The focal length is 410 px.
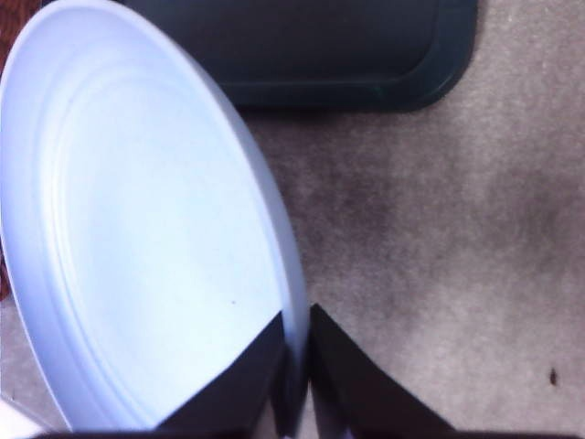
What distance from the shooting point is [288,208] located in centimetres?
19.3

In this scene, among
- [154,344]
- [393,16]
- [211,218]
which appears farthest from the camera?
[154,344]

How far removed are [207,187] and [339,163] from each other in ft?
0.21

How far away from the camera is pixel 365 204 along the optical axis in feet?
0.57

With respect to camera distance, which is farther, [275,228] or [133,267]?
[133,267]

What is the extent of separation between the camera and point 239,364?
8.6 centimetres

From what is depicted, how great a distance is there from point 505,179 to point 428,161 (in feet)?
0.09

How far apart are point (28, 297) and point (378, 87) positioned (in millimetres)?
204

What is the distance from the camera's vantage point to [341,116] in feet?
0.59

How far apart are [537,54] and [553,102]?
18 mm

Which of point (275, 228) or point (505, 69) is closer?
point (275, 228)

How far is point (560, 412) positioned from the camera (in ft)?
0.46

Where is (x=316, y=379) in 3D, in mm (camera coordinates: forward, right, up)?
(96, 4, -37)

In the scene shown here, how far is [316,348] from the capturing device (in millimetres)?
96

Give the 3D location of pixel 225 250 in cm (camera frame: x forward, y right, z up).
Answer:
(14.1, -2.6, -1.1)

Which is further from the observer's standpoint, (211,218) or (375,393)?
(211,218)

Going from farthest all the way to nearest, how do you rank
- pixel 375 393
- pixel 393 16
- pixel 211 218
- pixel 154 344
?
pixel 154 344
pixel 393 16
pixel 211 218
pixel 375 393

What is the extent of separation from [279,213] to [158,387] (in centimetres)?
13.4

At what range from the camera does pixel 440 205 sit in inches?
6.24

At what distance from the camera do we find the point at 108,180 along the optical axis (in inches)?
7.26

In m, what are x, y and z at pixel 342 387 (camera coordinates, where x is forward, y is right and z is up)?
(0.077, 0.008, -0.031)

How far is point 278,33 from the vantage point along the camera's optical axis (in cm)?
18.8

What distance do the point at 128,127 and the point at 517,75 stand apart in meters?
0.14
